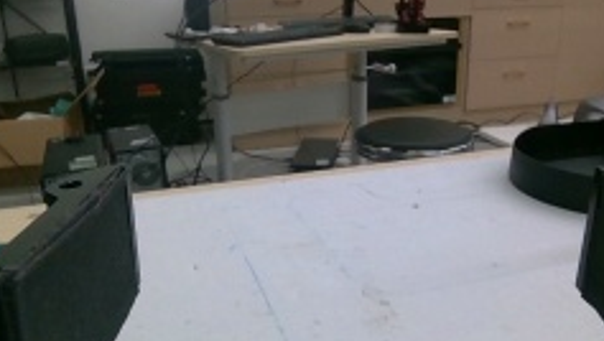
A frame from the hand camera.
By my estimate, the spot at pixel (518, 8) is 299 centimetres from the camera.
The camera is separated from the spot at pixel (495, 337) by 28 centimetres.
Seen from the camera, the spot at pixel (266, 1) lies at a depth of 262 centimetres.
The distance between the lens and the spot at pixel (414, 304) is 31 centimetres.
The spot at pixel (159, 118) is at a depth of 283 centimetres.
The estimated distance from the spot at pixel (159, 118) to the spot at pixel (518, 8) is 201 centimetres.
Between the spot at pixel (406, 100) and the spot at pixel (276, 230), the object deeper in the scene is the spot at pixel (406, 100).
